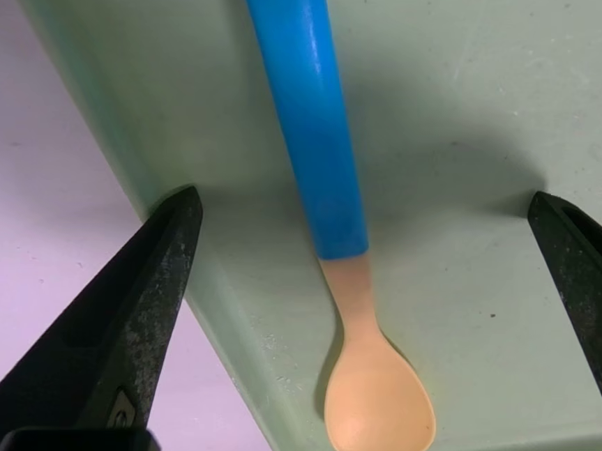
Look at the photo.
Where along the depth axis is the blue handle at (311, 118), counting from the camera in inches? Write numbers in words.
four inches

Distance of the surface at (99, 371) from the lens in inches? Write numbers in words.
three inches

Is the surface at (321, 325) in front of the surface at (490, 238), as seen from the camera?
no

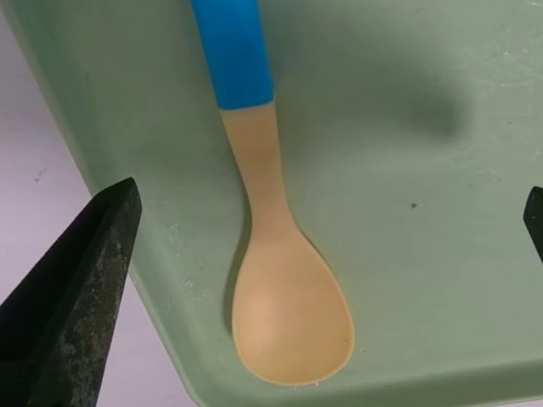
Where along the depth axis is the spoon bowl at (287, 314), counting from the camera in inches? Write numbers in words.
seven inches

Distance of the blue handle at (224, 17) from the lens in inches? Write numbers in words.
five inches

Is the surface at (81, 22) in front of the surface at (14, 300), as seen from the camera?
no

